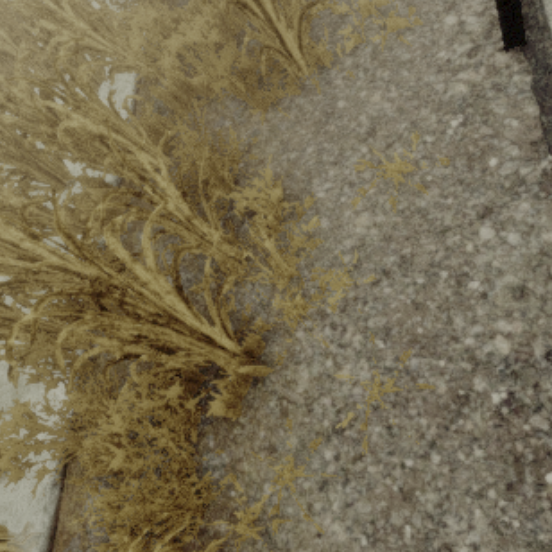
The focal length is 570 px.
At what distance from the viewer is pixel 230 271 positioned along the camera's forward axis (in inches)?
157

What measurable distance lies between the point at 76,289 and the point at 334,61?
286 centimetres

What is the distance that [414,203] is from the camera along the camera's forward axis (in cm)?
361

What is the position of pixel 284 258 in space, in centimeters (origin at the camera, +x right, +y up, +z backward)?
(5, 13, -384)

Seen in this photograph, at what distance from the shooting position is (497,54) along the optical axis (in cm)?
372

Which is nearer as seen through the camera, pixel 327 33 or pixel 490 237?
pixel 490 237

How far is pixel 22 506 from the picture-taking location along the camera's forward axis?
463 cm

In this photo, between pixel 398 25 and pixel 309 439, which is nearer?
pixel 309 439

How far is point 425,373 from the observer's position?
319 centimetres

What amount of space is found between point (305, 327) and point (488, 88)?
1.94 m

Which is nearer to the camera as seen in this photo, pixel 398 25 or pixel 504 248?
pixel 504 248

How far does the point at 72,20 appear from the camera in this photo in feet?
16.1

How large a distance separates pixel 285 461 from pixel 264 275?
46.8 inches

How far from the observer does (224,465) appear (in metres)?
3.50

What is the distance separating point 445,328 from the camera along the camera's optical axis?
10.6 feet

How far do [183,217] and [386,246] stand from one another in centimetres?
127

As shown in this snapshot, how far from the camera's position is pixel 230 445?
3535mm

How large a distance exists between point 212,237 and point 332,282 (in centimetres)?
81

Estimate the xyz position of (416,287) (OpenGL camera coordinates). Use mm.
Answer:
(818, -53, -3397)

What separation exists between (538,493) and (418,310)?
41.6 inches

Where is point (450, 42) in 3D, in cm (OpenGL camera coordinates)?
(124, 167, -396)

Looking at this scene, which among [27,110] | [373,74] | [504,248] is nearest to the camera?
[504,248]

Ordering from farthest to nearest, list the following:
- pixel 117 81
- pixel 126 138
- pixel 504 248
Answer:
1. pixel 117 81
2. pixel 126 138
3. pixel 504 248
